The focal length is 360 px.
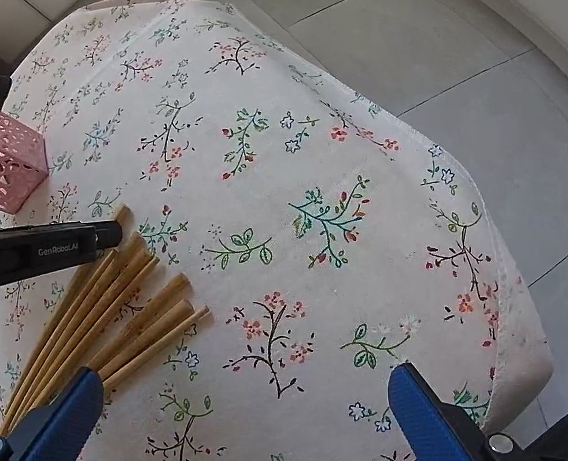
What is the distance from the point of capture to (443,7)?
0.538 metres

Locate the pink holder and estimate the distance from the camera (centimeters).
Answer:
(13, 162), 25.8 centimeters

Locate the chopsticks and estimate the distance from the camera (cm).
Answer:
(103, 318), 21.8 cm

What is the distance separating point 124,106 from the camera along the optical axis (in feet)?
0.931

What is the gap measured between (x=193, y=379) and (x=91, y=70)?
1.136ft

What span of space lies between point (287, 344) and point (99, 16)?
0.450 meters

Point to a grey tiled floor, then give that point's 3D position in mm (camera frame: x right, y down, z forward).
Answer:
[456, 35], at (311, -353, 514)

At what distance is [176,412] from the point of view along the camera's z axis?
18.8 centimetres

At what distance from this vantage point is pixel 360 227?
190mm

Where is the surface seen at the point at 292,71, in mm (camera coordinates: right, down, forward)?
(9, -124, 260)

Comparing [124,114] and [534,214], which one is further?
[534,214]

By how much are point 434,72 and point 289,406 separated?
1.781 ft

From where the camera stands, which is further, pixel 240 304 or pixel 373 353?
pixel 240 304

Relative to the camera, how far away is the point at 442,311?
0.542 feet

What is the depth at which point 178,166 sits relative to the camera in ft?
0.792

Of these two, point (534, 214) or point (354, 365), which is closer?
point (354, 365)

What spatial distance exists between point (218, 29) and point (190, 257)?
0.685 feet

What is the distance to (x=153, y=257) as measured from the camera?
8.83 inches

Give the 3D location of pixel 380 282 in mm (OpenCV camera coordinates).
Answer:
(50, 26, 180)

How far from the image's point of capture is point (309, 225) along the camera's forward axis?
0.201 metres
